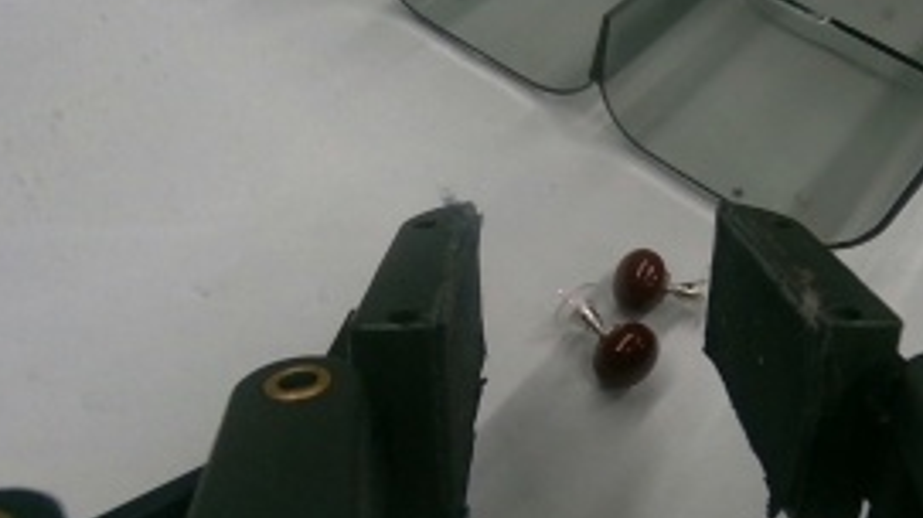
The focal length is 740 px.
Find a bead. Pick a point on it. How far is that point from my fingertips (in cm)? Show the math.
Where the fingertips would meet: at (591, 282), depth ~ 10.8 cm
Bead: at (624, 356), depth ~ 11.9 cm
Ahead = object depth - fingertip depth = 11.9 - 10.8 = 1.1 cm
Right of the fingertips ~ 0.6 cm
Down from the fingertips ~ 1.1 cm
Distance = sqrt(ahead**2 + right**2 + down**2) = sqrt(1.1**2 + 0.6**2 + 1.1**2) = 1.7 cm
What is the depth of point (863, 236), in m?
0.133
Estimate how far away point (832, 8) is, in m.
0.187
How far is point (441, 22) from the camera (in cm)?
16.5
